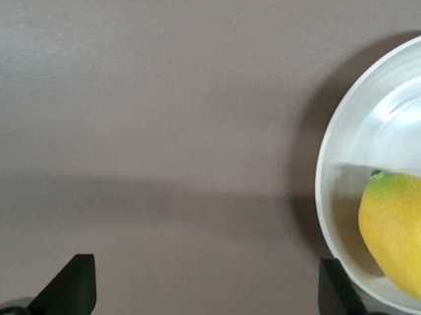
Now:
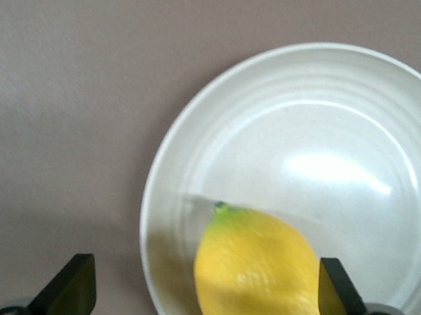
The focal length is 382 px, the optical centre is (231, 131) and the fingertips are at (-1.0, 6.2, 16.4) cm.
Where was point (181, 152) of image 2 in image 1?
[335, 132]
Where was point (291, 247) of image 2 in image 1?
out of view
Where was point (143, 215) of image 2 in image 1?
[317, 184]
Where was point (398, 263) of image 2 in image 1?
out of view
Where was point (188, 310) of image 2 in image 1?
[341, 236]
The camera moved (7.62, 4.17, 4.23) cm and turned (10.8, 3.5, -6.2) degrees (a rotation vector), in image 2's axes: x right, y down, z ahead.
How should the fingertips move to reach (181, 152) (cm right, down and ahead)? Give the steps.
In image 1: (335, 132)
Lens distortion: small
With the camera's turn undone = (335, 132) rotated by (-10.8, -3.5, 6.2) degrees = (308, 214)
Disparity in x = 308 - 181 = 127 px
Pixels from centre = 308 - 231 = 77 px
Depth = (focal length * move right - pixels from centre * move ahead) / disparity = (382 * 7.62 - 77 * 4.23) / 127 = (2910.84 - 325.71) / 127 = 2585.13 / 127 = 20.4 cm
Right of the camera = (x - centre x) * depth / focal length = (181 - 231) * 20.4 / 382 = -2.7 cm
Down from the camera = (y - centre y) * depth / focal length = (152 - 131) * 20.4 / 382 = 1.1 cm
Offset = (right, down, depth) - fingertips = (-2.7, 1.1, 20.4) - (-1.0, 6.2, 16.4) = (-1.7, -5.1, 4.0) cm
Between the fingers? no
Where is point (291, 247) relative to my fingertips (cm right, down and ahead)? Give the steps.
In image 1: out of view, so can't triangulate
Estimated depth: about 17.3 cm
Right of the camera = (x - centre x) * depth / focal length = (291 - 231) * 17.3 / 382 = 2.7 cm
Down from the camera = (y - centre y) * depth / focal length = (247 - 131) * 17.3 / 382 = 5.3 cm
Offset = (right, down, depth) - fingertips = (2.7, 5.3, 17.3) - (-1.0, 6.2, 16.4) = (3.7, -0.9, 0.9) cm
Between the fingers? maybe
